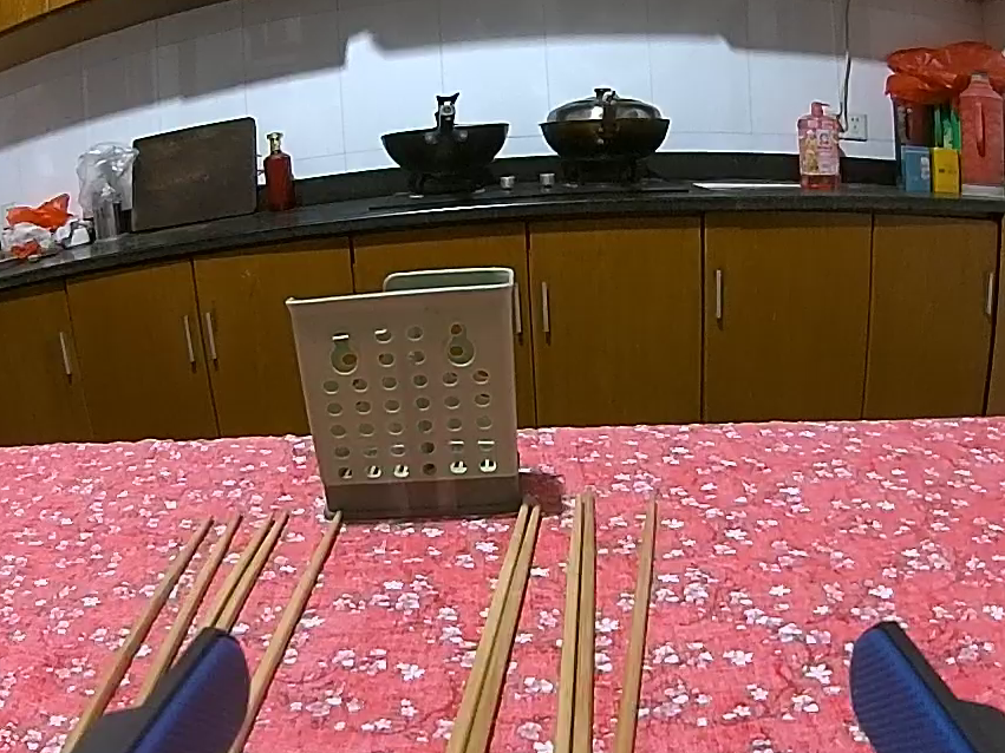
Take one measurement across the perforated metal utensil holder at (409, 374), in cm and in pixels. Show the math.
True size ≈ 13.0 cm
Edge pixels: (304, 399), (514, 389)
Size in the image = √((514 − 304)² + (399 − 389)²) = 210 px
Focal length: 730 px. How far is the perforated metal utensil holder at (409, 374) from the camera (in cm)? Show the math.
Depth = focal length × true size / size in the image = 730 × 13.0 / 210 = 45.2 cm
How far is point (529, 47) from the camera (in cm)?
187.9
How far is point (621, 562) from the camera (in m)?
0.40
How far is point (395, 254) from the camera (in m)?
1.51
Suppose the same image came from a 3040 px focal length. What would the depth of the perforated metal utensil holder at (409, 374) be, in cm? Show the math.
Depth = focal length × true size / size in the image = 3040 × 13.0 / 210 = 188.2 cm
